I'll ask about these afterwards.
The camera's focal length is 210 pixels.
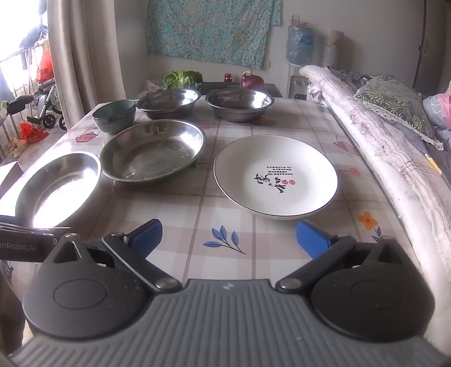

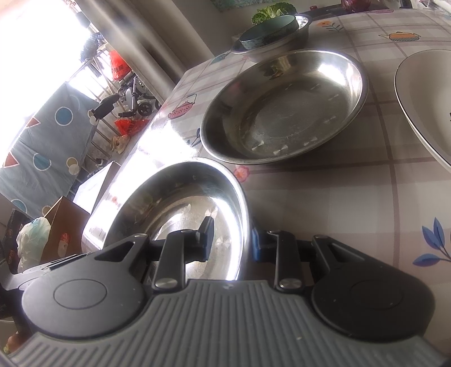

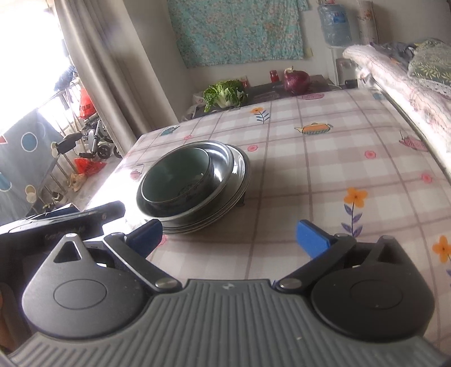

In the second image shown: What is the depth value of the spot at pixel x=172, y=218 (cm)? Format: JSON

{"answer_cm": 19.9}

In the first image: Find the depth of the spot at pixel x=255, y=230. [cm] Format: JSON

{"answer_cm": 25.3}

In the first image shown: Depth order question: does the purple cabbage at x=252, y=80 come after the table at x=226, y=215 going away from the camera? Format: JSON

{"answer": true}

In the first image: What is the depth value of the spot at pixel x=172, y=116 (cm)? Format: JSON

{"answer_cm": 47.2}

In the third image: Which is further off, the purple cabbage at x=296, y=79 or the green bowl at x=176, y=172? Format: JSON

{"answer": "purple cabbage"}

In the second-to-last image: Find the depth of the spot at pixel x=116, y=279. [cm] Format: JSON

{"answer_cm": 5.3}

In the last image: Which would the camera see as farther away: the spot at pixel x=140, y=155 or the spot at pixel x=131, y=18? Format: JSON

{"answer": "spot at pixel x=131, y=18"}

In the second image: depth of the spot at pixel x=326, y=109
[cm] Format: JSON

{"answer_cm": 20.1}

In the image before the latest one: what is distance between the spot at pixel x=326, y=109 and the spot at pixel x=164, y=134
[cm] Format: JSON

{"answer_cm": 29.3}

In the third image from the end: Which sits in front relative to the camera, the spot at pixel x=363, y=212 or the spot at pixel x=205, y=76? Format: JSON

{"answer": "spot at pixel x=363, y=212"}

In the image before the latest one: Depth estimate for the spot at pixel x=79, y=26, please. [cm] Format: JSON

{"answer_cm": 154.9}

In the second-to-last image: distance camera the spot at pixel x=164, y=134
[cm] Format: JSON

{"answer_cm": 38.7}

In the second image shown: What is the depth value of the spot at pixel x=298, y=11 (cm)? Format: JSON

{"answer_cm": 147.5}

